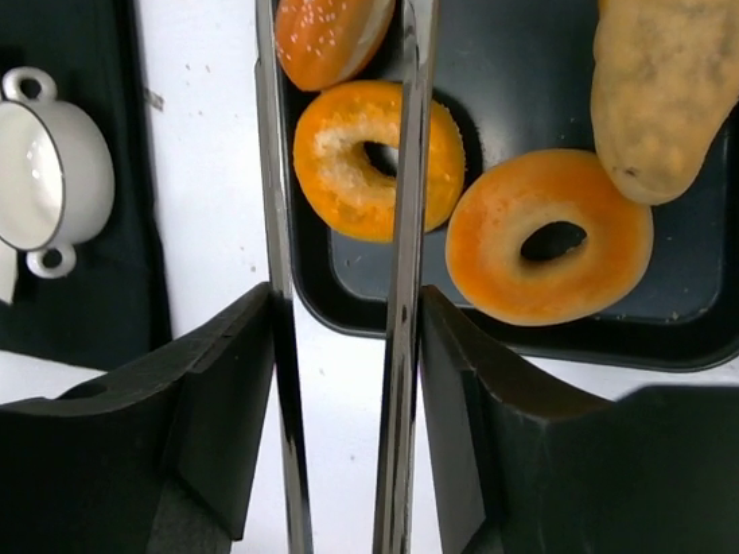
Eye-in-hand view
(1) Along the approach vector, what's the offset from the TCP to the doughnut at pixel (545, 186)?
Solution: 87 millimeters.
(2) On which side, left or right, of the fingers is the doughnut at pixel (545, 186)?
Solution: Right.
